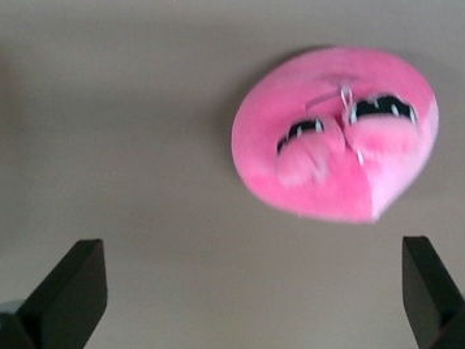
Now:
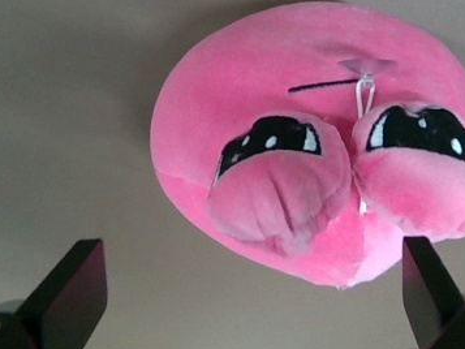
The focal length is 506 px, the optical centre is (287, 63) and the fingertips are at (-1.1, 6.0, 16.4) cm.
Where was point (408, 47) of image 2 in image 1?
[371, 65]
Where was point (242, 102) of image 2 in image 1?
[281, 119]
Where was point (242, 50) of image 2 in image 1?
[275, 90]
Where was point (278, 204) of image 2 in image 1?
[308, 158]
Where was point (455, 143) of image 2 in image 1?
[393, 109]
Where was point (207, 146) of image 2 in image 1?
[268, 149]
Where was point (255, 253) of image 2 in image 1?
[309, 204]
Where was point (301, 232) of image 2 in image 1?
[322, 167]
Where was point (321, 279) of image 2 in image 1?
[355, 214]
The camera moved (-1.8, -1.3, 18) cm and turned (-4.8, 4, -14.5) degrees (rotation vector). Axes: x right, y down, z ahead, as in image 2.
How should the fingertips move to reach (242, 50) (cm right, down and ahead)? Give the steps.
Same point in image 1: (275, 90)
Lens distortion: small, but there's too little parallax to triangulate reliably
Estimated depth ~ 26.9 cm
Right of the camera = (x - centre x) * depth / focal length = (242 - 287) * 26.9 / 506 = -2.4 cm
Down from the camera = (y - centre y) * depth / focal length = (50 - 63) * 26.9 / 506 = -0.7 cm
From the fingertips = (right, down, depth) - fingertips = (-2.4, -0.7, 26.9) - (-1.1, 6.0, 16.4) = (-1.3, -6.7, 10.5) cm
Between the fingers? no
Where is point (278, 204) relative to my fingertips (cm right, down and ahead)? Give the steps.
Same point in image 1: (308, 158)
Lens distortion: small
Corrected for the turn = (308, 158) rotated by (4.8, -4, 14.5) degrees = (254, 113)
Disparity in y = 113 - 204 = -91 px
Pixels from centre = 113 - 63 = 50 px
Depth = (focal length * move down - pixels from centre * move ahead) / disparity = (506 * (-1.3) - 50 * 18) / (-91) = (-657.8 - 900) / (-91) = -1557.8 / (-91) = 17.1 cm
Right of the camera = (x - centre x) * depth / focal length = (278 - 287) * 17.1 / 506 = -0.3 cm
Down from the camera = (y - centre y) * depth / focal length = (204 - 63) * 17.1 / 506 = 4.8 cm
From the fingertips = (right, down, depth) - fingertips = (-0.3, 4.8, 17.1) - (-1.1, 6.0, 16.4) = (0.8, -1.2, 0.7) cm
Between the fingers? maybe
